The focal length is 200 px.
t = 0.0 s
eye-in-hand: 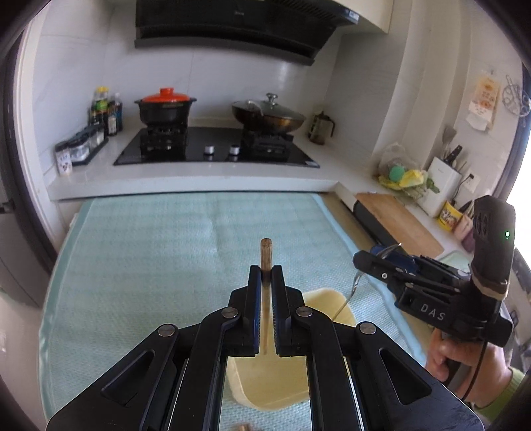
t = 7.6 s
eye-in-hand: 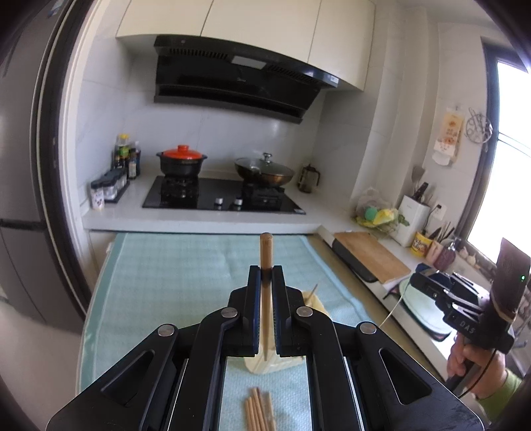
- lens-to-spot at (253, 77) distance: 86.3 centimetres
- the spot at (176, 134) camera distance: 103.5 centimetres
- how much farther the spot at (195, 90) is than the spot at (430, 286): 71.0 centimetres
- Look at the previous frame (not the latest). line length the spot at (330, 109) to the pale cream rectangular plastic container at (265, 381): 121.4 centimetres
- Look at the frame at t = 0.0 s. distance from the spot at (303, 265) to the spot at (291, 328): 38.5 centimetres
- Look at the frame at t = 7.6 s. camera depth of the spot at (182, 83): 80.1 centimetres
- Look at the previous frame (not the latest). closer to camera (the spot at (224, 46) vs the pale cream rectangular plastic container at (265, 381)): the pale cream rectangular plastic container at (265, 381)
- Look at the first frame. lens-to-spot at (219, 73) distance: 80.8 centimetres
